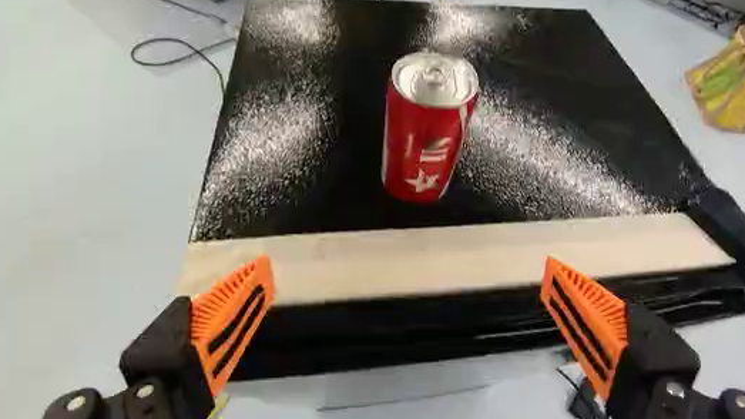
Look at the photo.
[request] How wide is the red can, for grasping purposes? Use cm. Round it.
[reply] 6 cm.
[request] Could you tell me how far apart the pale strip at (344, 265) and the red can at (432, 87) really are? Use cm. Round it.
[reply] 14 cm.
[request] Find the depth of the pale strip. Use cm. Round it.
[reply] 25 cm.
[request] the depth at the red can? Use cm. Round it.
[reply] 21 cm.
